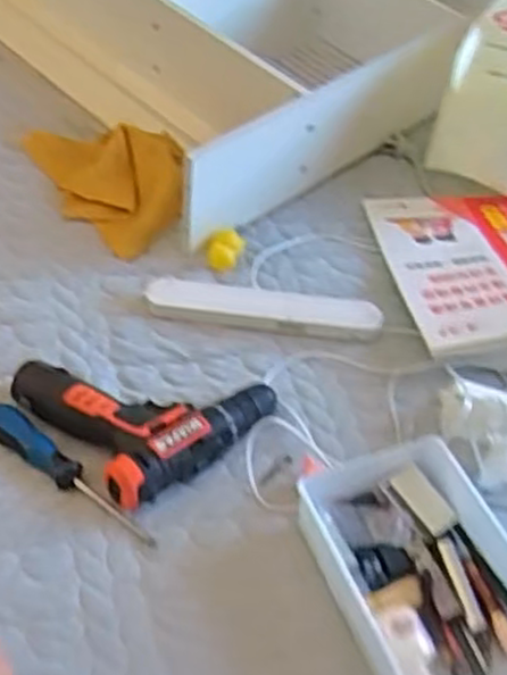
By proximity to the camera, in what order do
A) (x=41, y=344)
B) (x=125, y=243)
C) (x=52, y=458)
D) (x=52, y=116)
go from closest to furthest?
(x=52, y=458)
(x=41, y=344)
(x=125, y=243)
(x=52, y=116)

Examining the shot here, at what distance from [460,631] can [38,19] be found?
3.304 feet

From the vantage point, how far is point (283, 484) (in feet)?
2.521

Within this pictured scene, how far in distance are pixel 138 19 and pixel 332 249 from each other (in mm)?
416

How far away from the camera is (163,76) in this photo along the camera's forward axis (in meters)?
1.125

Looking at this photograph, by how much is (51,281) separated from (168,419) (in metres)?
0.251

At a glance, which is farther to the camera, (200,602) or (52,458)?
(52,458)

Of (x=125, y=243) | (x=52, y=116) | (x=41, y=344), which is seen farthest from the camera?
(x=52, y=116)

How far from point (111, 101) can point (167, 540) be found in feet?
2.297

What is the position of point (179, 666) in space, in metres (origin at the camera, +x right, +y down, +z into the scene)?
(-0.056, 0.251, 0.644)

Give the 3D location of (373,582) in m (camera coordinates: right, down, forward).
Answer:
(0.101, 0.204, 0.689)

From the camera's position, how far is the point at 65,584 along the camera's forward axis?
682mm

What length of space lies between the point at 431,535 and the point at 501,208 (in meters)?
0.489

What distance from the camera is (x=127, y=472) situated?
719mm

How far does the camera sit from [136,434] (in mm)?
752

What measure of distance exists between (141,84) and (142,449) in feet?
2.017

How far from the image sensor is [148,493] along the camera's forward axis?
73.2 cm

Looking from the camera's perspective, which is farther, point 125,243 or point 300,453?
point 125,243

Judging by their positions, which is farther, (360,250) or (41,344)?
(360,250)

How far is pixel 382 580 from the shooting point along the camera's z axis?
0.692 meters

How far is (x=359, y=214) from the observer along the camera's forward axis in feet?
3.374

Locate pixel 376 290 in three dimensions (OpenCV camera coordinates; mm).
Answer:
(144, -55, 946)

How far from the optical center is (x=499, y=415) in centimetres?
77.1
